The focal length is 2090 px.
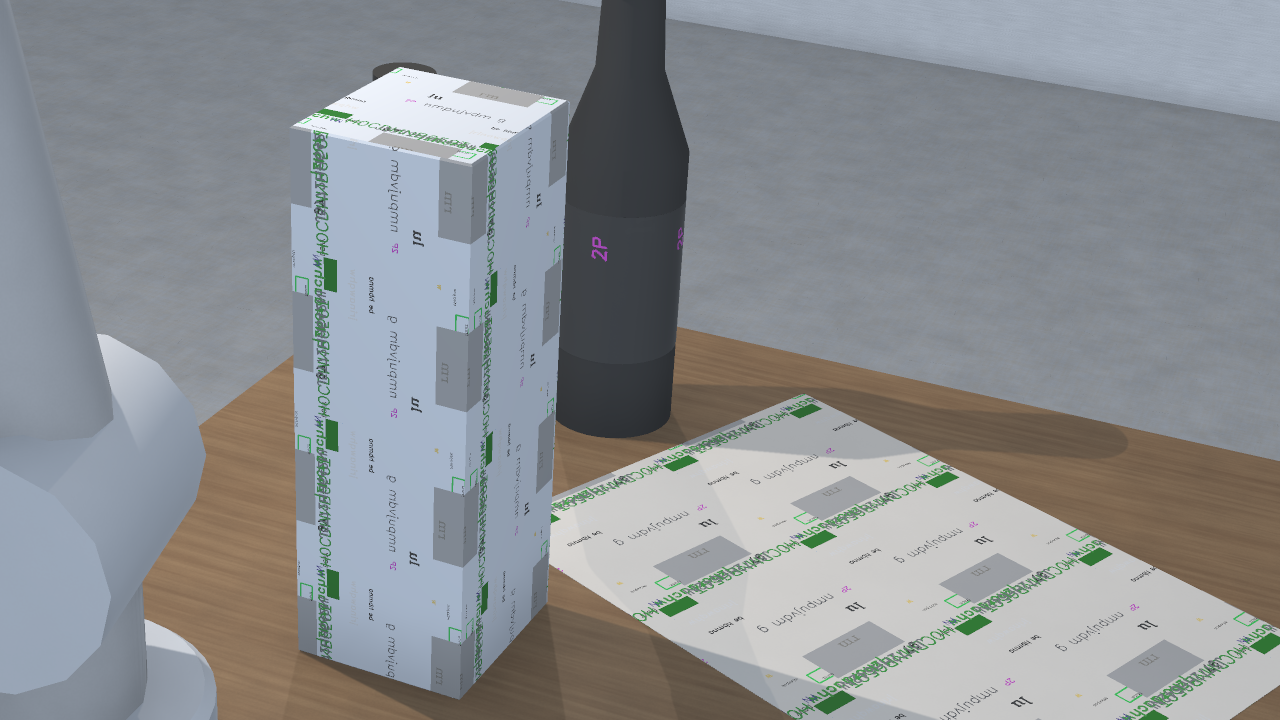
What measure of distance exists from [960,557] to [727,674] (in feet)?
0.480

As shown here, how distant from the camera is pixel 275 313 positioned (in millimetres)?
2527

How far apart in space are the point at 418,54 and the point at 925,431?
2.520 m

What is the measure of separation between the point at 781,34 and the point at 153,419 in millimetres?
3013

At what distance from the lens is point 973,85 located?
346.7 centimetres

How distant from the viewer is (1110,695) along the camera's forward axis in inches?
33.05

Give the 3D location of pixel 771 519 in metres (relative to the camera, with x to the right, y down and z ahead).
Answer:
(0.060, 0.072, 0.949)

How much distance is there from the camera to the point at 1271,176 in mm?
3158

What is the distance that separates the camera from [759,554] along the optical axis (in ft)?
3.022

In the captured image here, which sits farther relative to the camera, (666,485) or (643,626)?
(666,485)

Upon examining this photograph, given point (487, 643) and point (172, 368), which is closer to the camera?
point (487, 643)

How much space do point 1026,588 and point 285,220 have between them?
2004 millimetres

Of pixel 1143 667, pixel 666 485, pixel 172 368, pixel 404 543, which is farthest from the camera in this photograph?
pixel 172 368

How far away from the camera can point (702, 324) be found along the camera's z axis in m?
2.569

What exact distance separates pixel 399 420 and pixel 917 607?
0.831 feet

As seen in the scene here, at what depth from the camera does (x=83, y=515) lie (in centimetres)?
65.6

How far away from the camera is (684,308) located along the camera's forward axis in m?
2.608

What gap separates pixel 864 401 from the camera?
1.061 metres

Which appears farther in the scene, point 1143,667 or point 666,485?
point 666,485

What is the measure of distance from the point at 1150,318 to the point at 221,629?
6.562 feet

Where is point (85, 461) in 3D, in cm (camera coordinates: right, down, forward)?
(-17.8, 3.3, 67.1)

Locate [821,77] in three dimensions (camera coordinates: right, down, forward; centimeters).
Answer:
(30.0, -46.7, 345.9)

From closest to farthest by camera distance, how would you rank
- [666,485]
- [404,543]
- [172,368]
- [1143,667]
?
[404,543]
[1143,667]
[666,485]
[172,368]
